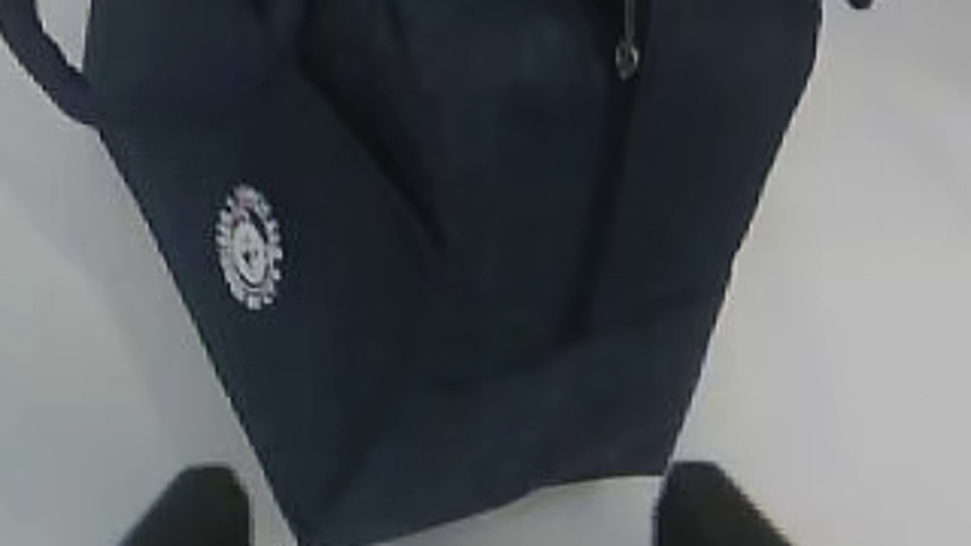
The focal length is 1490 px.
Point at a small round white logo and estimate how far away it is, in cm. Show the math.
Location: (250, 229)
Opposite edges: (241, 186), (258, 309)
Span in the image = √((258 - 241)² + (309 - 186)²) = 124 px
True span ≈ 3.3 cm
Depth = focal length · true span / span in the image = 1490 · 3.3 / 124 = 39.7 cm
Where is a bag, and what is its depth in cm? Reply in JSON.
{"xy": [444, 235], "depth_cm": 32.8}
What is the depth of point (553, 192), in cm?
33.4
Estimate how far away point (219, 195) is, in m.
0.406
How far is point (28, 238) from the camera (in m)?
0.501
